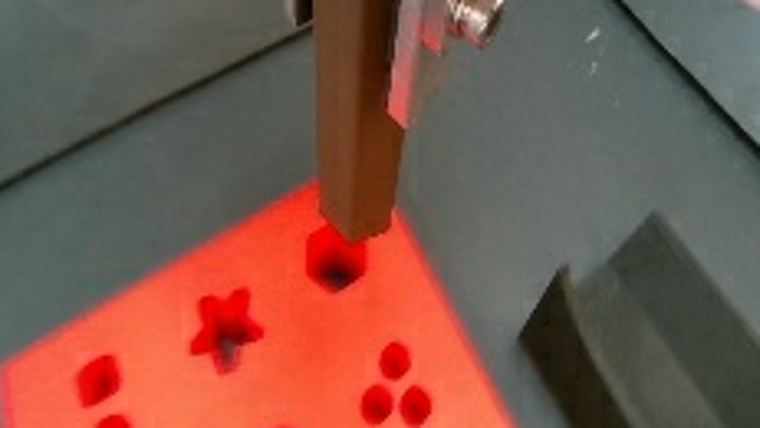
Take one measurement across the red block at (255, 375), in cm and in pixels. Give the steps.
Actual span ≈ 25.8 cm
Edge pixels: (1, 375), (481, 375)
Apparent span = 481 - 1 = 480 px
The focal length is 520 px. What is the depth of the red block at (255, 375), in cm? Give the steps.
Depth = focal length · actual span / apparent span = 520 · 25.8 / 480 = 27.9 cm
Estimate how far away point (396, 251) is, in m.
0.31
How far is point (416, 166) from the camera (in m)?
0.39
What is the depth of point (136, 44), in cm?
40.3
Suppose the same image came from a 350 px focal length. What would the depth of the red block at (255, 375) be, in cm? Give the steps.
Depth = focal length · actual span / apparent span = 350 · 25.8 / 480 = 18.8 cm
